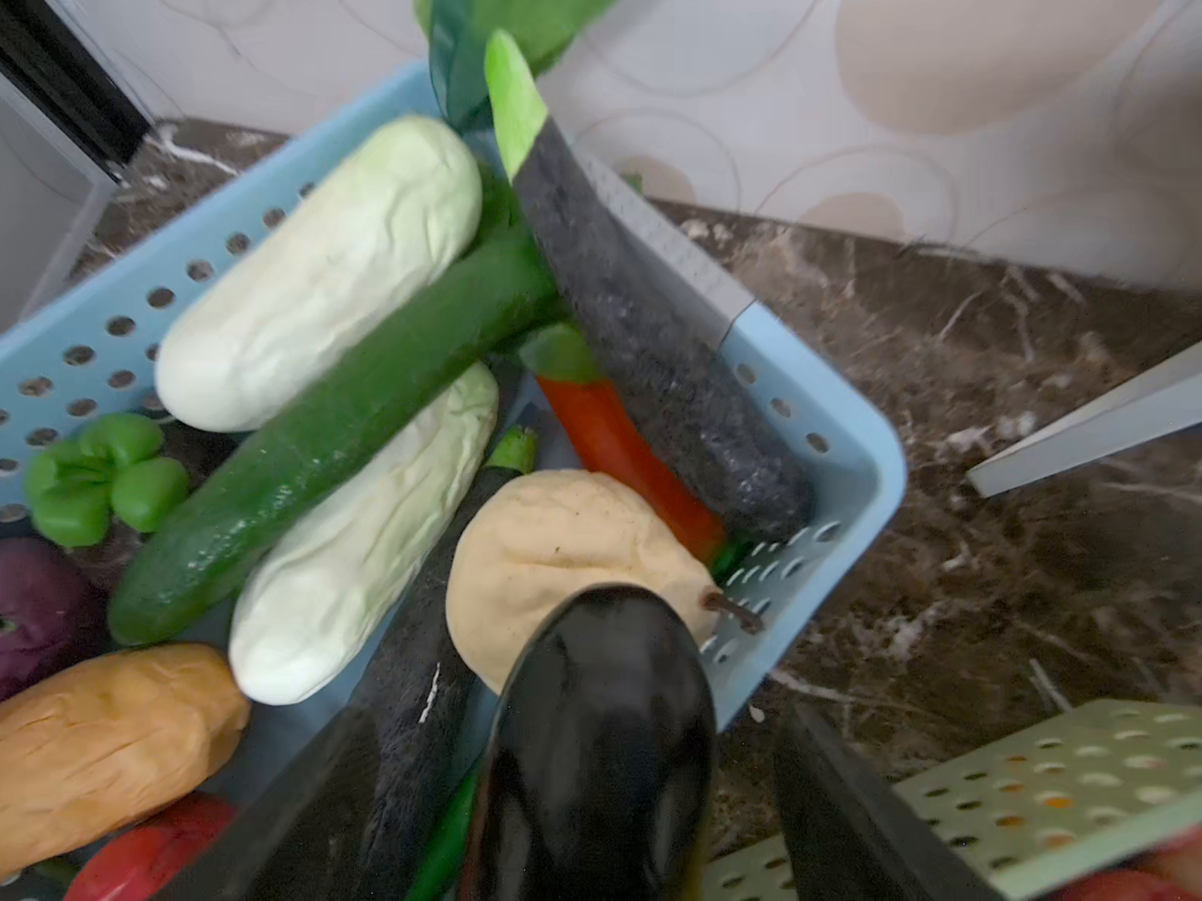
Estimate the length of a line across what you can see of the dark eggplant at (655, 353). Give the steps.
Actual span ~ 15.1 cm
Edges: (494, 114), (782, 540)
Apparent span = sqrt((782 - 494)**2 + (540 - 114)**2) = 514 px
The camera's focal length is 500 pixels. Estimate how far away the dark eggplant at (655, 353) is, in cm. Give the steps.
Depth = focal length * actual span / apparent span = 500 * 15.1 / 514 = 14.7 cm
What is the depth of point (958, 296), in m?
0.250
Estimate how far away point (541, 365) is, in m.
0.191
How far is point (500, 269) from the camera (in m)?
0.165
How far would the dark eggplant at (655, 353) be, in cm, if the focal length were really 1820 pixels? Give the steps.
Depth = focal length * actual span / apparent span = 1820 * 15.1 / 514 = 53.5 cm
